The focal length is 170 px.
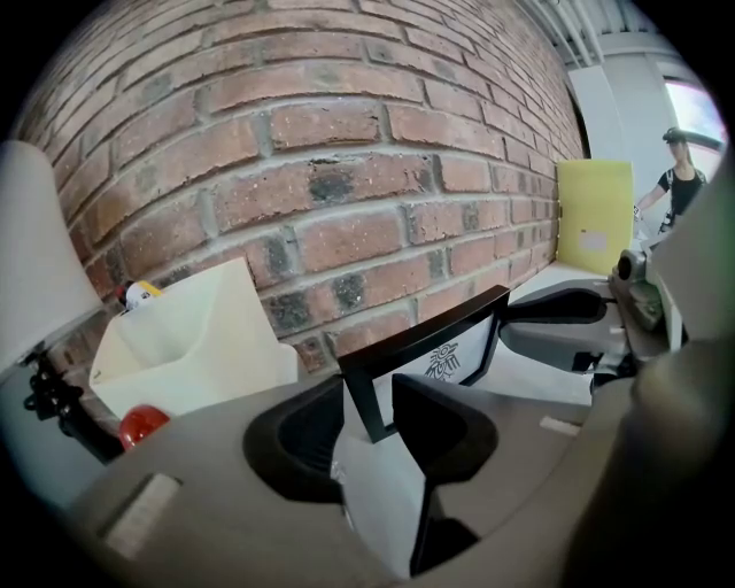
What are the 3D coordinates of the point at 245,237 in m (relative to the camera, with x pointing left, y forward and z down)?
(0.108, 0.131, -0.049)

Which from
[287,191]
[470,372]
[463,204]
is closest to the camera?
[287,191]

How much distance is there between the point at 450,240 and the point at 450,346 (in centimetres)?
15.0

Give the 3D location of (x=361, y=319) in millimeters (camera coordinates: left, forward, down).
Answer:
(7, 201, 33)

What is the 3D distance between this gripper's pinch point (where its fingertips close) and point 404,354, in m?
0.02

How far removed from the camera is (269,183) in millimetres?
124

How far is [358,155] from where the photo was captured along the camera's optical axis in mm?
142

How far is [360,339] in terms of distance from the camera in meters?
0.21

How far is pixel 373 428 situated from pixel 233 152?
274mm

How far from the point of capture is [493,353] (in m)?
0.16

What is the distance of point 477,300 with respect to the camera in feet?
0.41

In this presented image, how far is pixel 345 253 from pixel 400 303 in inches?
3.70

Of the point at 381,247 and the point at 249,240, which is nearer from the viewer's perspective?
the point at 249,240

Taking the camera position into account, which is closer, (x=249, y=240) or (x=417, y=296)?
(x=249, y=240)

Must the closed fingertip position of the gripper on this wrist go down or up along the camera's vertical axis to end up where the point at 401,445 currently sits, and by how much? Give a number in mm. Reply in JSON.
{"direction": "down", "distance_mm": 86}

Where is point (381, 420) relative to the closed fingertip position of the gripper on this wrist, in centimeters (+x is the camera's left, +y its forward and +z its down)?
(-0.5, 2.0, 5.9)

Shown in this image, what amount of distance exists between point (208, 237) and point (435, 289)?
0.27 metres

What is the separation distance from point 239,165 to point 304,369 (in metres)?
0.21

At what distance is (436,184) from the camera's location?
0.18 metres

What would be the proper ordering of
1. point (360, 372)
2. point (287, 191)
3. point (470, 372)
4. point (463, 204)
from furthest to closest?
point (463, 204) → point (470, 372) → point (287, 191) → point (360, 372)

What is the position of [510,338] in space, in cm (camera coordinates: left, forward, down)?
(-12.0, 11.8, 3.9)

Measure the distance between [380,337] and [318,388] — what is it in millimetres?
152

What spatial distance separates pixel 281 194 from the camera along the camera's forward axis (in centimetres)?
13.2

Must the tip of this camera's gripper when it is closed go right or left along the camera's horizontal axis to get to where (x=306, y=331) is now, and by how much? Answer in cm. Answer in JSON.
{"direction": "left", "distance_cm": 7.4}

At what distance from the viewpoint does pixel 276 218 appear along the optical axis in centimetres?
13.7

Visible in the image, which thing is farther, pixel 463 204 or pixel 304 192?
pixel 463 204

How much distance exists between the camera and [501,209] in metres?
0.24
